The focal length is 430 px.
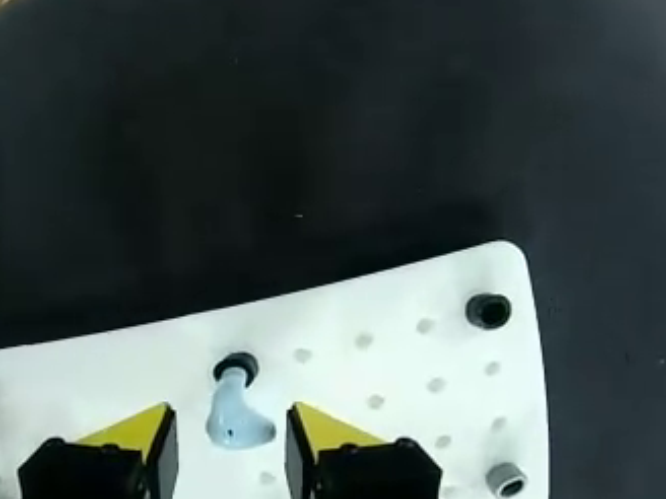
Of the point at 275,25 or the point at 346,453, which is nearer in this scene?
the point at 346,453

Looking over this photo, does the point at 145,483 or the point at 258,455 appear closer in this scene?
the point at 145,483

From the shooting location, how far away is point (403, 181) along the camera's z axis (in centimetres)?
14.3

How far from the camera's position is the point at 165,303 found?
0.140 meters

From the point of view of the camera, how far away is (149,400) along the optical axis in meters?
0.130

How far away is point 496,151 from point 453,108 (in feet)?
0.070

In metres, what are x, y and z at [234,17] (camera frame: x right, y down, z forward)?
(-0.035, -0.093, 0.149)

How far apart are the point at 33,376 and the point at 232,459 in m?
0.083

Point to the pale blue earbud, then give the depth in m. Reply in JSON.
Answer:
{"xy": [236, 420], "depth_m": 0.098}

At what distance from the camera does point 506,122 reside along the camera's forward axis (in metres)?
0.145

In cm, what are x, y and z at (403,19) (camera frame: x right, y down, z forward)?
(3.1, -8.8, 14.8)

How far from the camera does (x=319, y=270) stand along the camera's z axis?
14.1cm

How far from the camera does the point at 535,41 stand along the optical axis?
148 millimetres

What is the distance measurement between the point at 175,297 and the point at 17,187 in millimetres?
89

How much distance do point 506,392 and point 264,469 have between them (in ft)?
0.277

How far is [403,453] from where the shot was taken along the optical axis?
0.087m

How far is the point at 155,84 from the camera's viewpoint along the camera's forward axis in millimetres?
147
